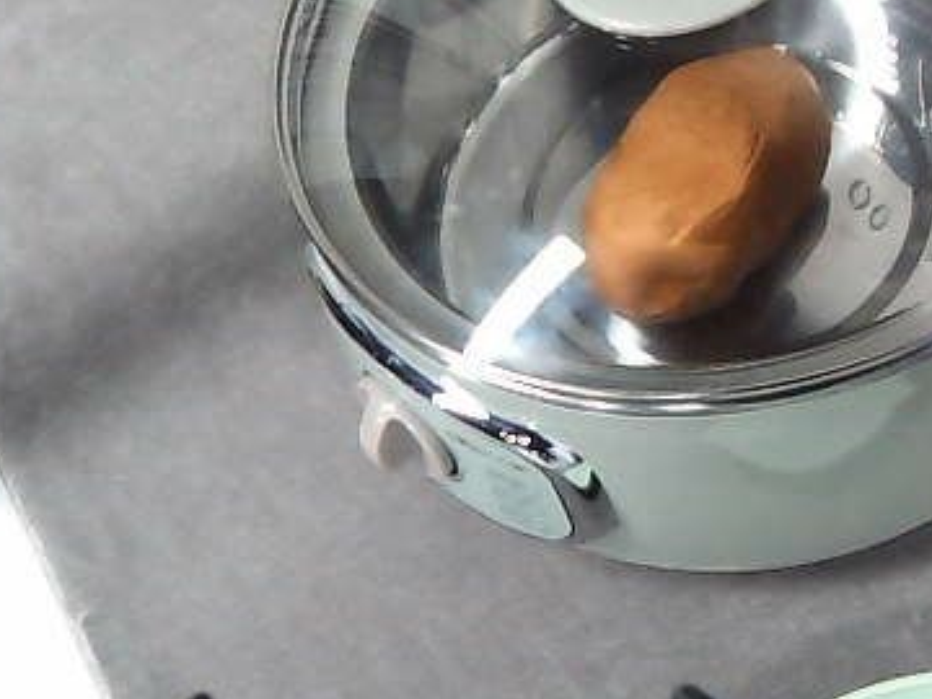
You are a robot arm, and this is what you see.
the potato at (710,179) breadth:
60 millimeters
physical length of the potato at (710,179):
89 millimeters
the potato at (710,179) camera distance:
332 millimeters
